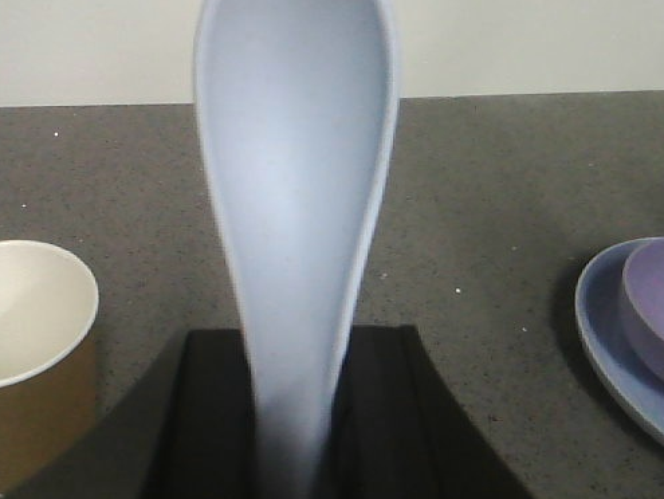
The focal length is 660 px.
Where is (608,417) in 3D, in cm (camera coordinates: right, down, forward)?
(17.9, 10.9, 45.4)

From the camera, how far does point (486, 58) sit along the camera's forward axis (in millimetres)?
736

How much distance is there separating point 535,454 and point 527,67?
478mm

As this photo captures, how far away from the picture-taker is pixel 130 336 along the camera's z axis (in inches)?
17.91

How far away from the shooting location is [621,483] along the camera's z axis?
420mm

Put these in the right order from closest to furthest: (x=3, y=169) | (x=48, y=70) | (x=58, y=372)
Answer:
(x=58, y=372) < (x=3, y=169) < (x=48, y=70)

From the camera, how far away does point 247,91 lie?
106mm

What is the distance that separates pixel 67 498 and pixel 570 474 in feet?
1.332

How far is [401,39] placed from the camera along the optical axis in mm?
694

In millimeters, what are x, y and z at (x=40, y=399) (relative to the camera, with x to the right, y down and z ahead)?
(-131, 67, 297)

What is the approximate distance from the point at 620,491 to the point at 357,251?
0.381m

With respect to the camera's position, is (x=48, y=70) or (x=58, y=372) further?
(x=48, y=70)

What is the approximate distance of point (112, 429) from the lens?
0.082 m

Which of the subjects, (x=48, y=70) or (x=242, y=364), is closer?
(x=242, y=364)

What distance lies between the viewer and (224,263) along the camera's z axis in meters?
0.515

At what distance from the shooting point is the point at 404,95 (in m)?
0.740

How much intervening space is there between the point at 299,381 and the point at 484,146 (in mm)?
621

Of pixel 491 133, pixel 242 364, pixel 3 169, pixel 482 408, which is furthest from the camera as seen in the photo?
pixel 491 133

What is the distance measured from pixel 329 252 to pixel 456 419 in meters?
0.031

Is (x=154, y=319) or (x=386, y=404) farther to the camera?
(x=154, y=319)

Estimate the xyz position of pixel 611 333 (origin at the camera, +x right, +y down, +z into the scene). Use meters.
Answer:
(0.196, 0.058, 0.486)

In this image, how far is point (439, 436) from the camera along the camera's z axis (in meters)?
0.086

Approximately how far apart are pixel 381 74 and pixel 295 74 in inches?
0.55
